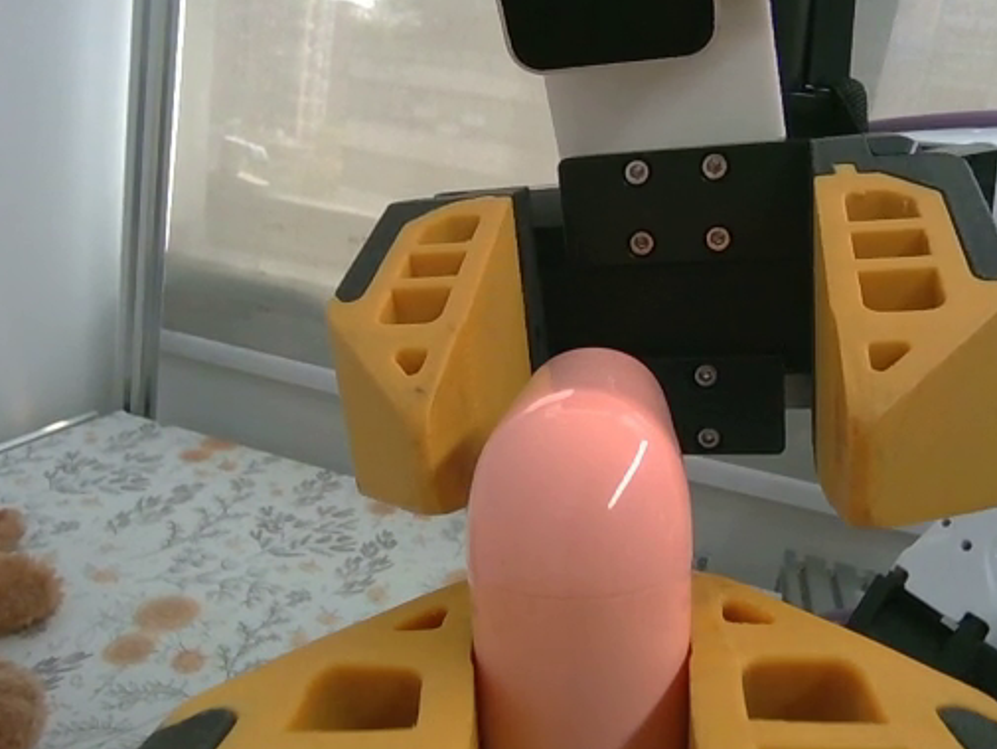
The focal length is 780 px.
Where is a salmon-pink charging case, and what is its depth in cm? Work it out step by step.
Pixel: (579, 510)
Opposite edges: (468, 578), (690, 578)
Size in the image = 690 - 468 = 222 px
Actual size ≈ 1.9 cm
Distance = focal length × actual size / size in the image = 780 × 1.9 / 222 = 6.7 cm
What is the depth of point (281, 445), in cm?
90.3
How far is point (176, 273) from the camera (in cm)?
90.2
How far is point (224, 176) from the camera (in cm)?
86.0
